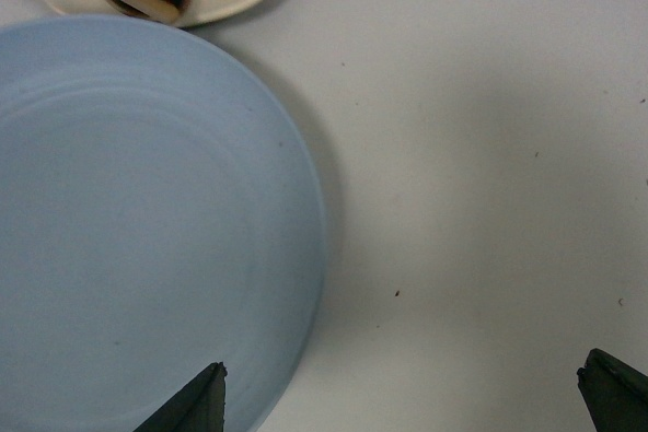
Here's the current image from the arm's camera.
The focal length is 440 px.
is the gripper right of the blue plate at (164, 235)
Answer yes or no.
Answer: yes
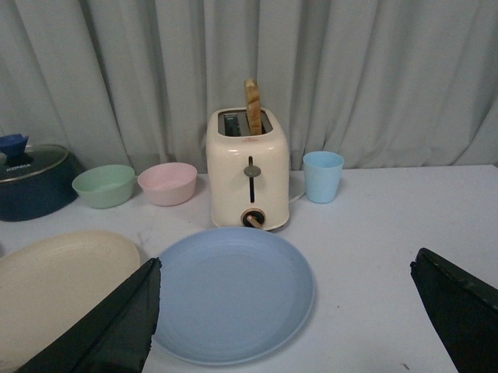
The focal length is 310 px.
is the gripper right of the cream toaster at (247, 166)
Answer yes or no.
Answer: yes
